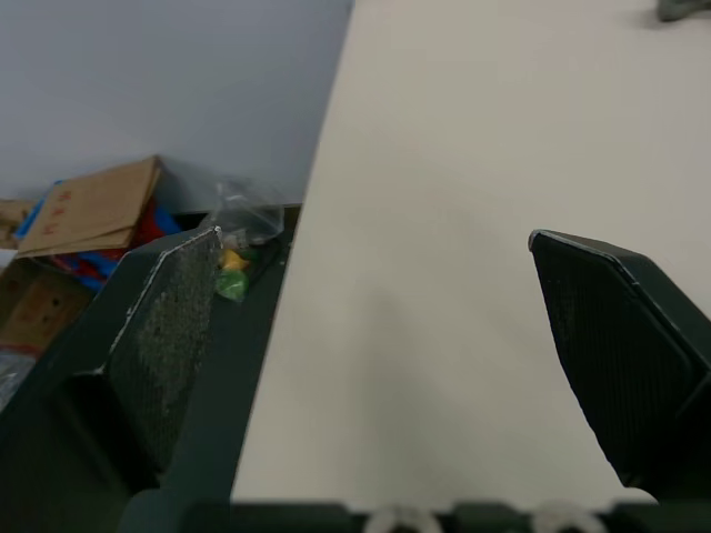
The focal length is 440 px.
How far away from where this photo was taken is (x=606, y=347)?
7.2cm

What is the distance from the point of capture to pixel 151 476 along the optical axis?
0.065 meters

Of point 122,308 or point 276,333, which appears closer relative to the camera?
point 122,308

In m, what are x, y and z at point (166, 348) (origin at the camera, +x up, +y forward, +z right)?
(-0.013, 0.068, -0.030)

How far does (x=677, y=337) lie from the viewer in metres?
0.058

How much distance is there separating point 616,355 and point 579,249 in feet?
0.068

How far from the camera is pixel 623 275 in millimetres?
69

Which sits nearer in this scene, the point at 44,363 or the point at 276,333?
the point at 44,363

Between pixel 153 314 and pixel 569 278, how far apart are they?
0.243 feet

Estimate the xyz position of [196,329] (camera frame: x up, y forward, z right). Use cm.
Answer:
(-1.2, 8.2, -3.0)

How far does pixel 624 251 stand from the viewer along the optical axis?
75 millimetres

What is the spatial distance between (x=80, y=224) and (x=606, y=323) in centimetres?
105.4

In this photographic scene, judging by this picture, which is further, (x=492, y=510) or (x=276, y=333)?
(x=276, y=333)

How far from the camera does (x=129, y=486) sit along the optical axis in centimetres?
6.6

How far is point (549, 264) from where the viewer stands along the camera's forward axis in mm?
93

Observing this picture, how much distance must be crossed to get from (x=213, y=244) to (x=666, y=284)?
0.282 ft

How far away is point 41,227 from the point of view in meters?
0.946

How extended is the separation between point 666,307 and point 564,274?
2.4 cm

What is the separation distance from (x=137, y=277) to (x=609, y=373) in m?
0.077

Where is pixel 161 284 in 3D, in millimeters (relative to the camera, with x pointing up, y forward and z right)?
(-3, 68, -30)

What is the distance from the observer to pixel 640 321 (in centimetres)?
6.4
